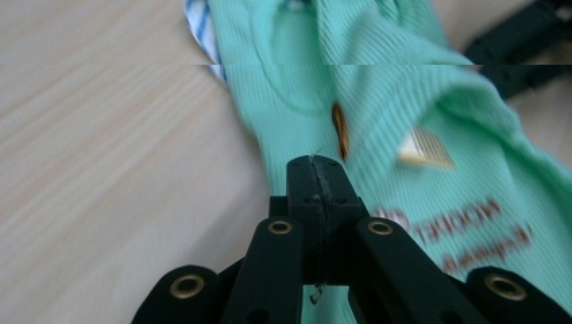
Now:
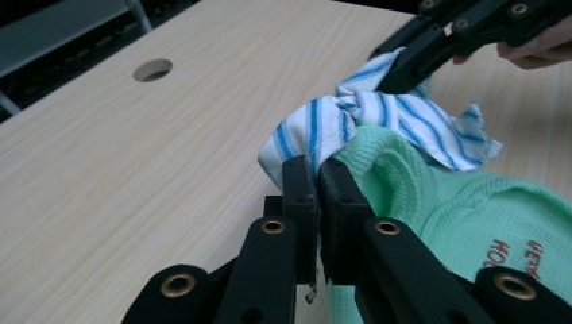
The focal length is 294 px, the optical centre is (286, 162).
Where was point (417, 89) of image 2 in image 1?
moved
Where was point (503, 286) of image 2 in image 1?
on the gripper
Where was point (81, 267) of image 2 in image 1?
out of view
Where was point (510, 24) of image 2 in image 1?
moved
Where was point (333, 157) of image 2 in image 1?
moved
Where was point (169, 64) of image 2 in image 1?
out of view
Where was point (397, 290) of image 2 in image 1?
on the gripper
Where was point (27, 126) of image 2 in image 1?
out of view
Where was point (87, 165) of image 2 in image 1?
out of view
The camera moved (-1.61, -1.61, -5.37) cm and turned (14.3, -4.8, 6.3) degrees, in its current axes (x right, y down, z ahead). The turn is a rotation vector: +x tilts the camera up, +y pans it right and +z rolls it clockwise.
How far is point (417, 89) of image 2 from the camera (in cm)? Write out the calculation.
In image 1: it moved, so can't triangulate
Depth: about 17.7 cm
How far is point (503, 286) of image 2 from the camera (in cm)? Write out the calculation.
In image 1: it moves with the camera, so can't triangulate
Depth: about 5.4 cm
